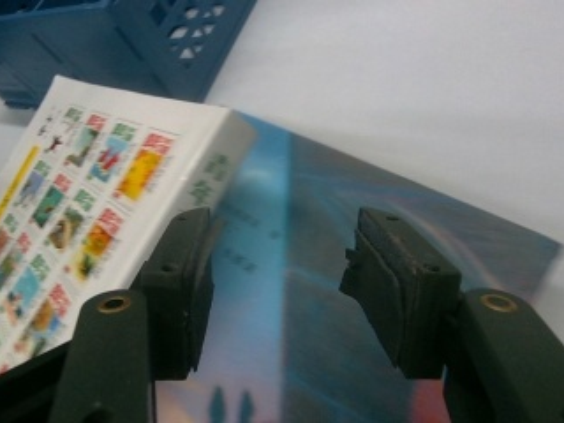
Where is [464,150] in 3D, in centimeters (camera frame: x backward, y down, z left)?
(-19.9, -3.0, -9.0)

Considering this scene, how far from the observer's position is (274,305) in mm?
154

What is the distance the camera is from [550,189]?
0.178 meters

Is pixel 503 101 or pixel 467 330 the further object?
pixel 503 101

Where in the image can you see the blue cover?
[335,265]

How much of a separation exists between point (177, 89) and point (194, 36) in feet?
0.142

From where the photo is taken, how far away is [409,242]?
0.082m

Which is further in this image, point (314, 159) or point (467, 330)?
point (314, 159)

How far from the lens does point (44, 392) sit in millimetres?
59

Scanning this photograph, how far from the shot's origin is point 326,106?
0.239 meters

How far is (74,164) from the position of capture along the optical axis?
0.188 metres

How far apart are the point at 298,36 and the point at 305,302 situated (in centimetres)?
20.4

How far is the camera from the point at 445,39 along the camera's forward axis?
0.234 metres

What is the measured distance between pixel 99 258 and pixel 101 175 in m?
0.044

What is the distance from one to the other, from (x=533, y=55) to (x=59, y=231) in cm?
25.6

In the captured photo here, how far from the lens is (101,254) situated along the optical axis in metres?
0.148

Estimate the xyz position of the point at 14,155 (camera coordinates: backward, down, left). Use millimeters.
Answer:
(-236, -37, 175)

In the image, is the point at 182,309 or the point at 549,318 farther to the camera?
the point at 549,318
